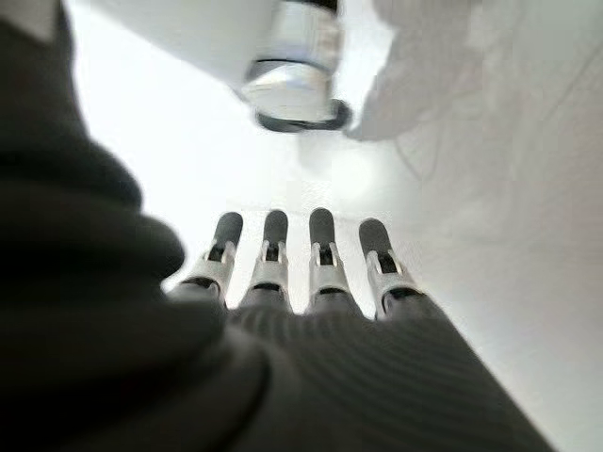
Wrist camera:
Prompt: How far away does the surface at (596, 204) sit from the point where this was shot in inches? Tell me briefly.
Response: Around 9.8 inches.

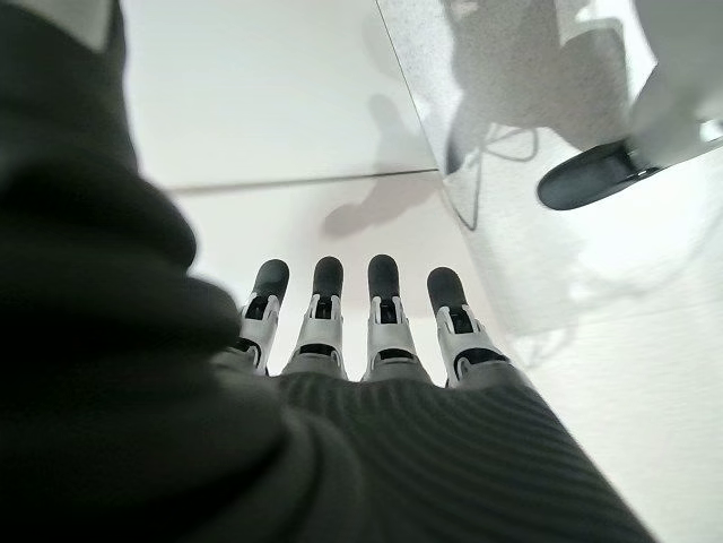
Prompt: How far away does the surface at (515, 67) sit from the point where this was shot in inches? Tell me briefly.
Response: Around 17.2 inches.

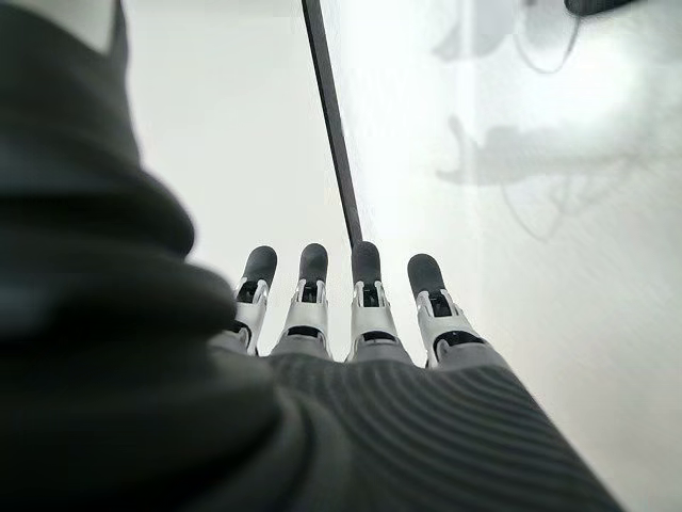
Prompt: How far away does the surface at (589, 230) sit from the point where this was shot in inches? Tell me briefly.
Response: Around 18.9 inches.

